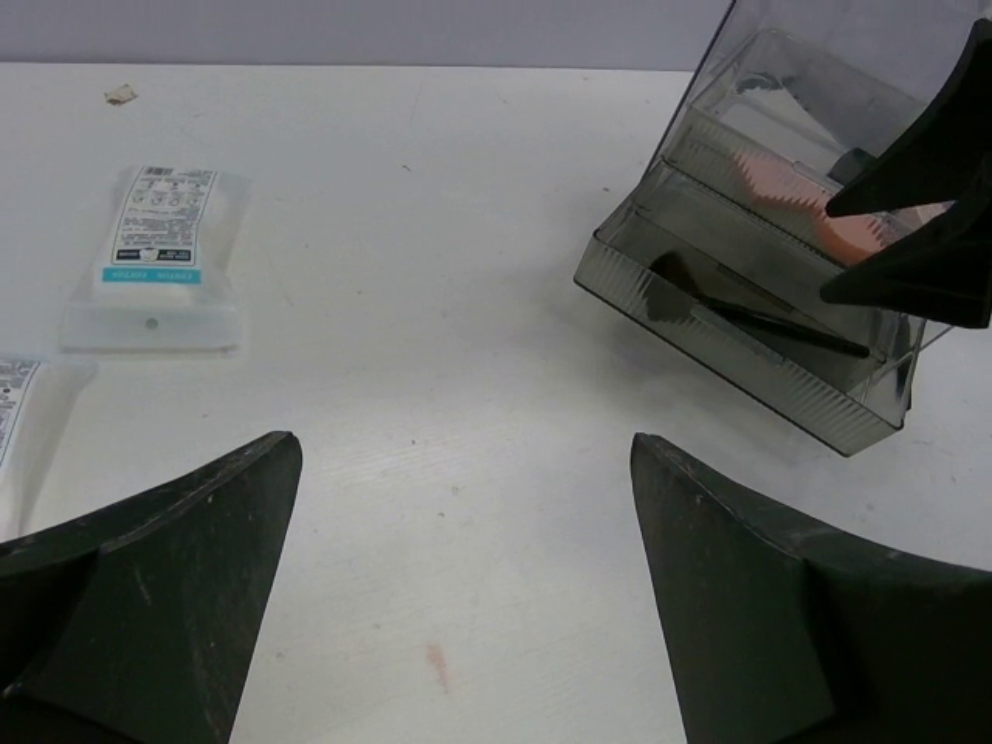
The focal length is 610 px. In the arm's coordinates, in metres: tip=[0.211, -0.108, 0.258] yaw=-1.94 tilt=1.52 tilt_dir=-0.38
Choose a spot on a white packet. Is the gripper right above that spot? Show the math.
White packet: pixel (157, 293)
Where the gripper would land: (376, 656)
Error right in the picture ≈ -0.176 m
Error up in the picture ≈ 0.210 m
Picture right, in the arm's axes = (cos(yaw), sin(yaw)) = (cos(-1.94), sin(-1.94)) = (-0.361, -0.933)
Picture up, in the arm's axes = (-sin(yaw), cos(yaw)) = (0.933, -0.361)
Move = error right × picture right + error up × picture up = -0.176 × (-0.361, -0.933) + 0.210 × (0.933, -0.361) = (0.259, 0.088) m
Target = tip + move = (0.211, -0.108) + (0.259, 0.088) = (0.470, -0.020) m
Distance to move = √(0.259² + 0.088²) = 0.274 m
Lined up (within 0.02 m)? 0.274 ≥ 0.02, so no
